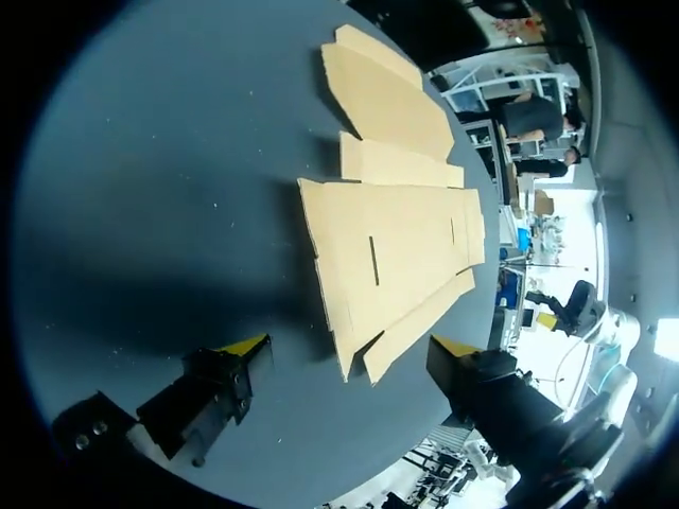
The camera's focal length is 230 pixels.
Nearer to camera: the surface at (266,441), or the box at (387,249)?
the surface at (266,441)
The surface at (173,286) or the surface at (350,207), farther from camera?
the surface at (350,207)
which one is more distant the surface at (352,260) or the surface at (473,191)
the surface at (473,191)
Depth check: is the surface at (421,120) in front of the surface at (387,115) from the camera's point of view? Write 1 for yes and 0 for no.
0
